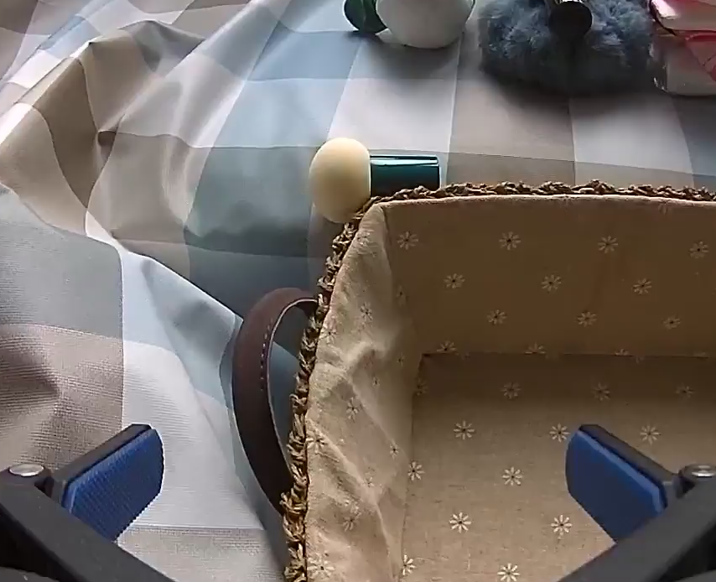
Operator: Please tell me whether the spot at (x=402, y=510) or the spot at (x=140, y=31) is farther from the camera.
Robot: The spot at (x=140, y=31)
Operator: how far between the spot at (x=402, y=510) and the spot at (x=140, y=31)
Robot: 32.4 cm
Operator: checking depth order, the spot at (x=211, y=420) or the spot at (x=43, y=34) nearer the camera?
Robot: The spot at (x=211, y=420)
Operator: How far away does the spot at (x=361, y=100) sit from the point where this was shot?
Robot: 33.1 cm
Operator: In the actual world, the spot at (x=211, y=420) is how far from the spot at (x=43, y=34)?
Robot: 41.9 cm
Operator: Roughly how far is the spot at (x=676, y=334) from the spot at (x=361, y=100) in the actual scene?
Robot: 20.8 cm
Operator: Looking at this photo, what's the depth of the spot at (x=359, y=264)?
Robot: 25.6 cm
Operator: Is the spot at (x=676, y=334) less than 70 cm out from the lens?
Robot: Yes
